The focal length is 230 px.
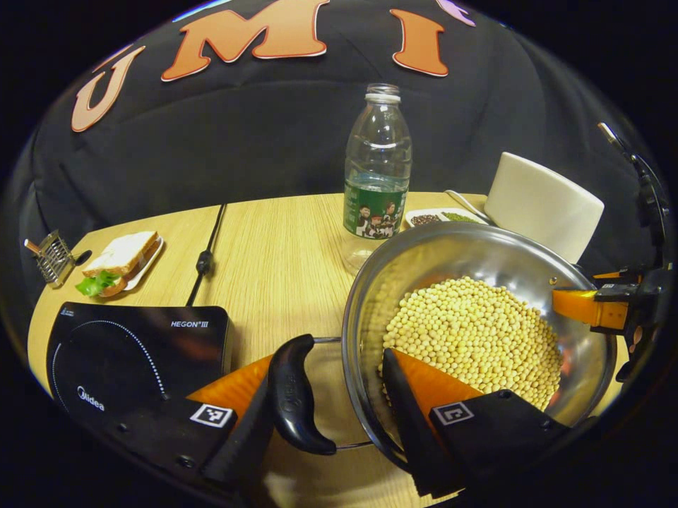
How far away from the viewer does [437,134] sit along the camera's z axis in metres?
0.44

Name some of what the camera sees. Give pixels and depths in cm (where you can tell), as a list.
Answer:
- side handle (294, 395): 8.3 cm
- cooktop (139, 349)
- table (280, 254): 29.5 cm

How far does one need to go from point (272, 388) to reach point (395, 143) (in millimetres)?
227

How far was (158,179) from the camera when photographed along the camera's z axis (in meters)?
0.41

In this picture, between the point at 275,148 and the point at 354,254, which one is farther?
the point at 275,148

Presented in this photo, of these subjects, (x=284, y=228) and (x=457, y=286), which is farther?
(x=284, y=228)

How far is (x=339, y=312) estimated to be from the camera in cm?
21.9

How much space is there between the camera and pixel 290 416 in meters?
0.07

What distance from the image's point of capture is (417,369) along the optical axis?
0.354 ft

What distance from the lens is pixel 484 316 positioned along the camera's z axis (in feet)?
0.61

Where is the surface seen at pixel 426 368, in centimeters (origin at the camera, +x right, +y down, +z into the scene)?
(5.1, 7.5, 10.8)

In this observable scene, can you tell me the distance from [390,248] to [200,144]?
19.69 inches

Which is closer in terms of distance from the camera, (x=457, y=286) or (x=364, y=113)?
(x=364, y=113)

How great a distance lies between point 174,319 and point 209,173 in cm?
44.7

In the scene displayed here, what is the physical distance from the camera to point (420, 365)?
0.368 ft

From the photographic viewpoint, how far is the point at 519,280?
0.21m

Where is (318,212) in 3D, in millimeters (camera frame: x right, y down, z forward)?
(-37, -86, 399)

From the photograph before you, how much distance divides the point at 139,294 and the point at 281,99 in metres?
0.49
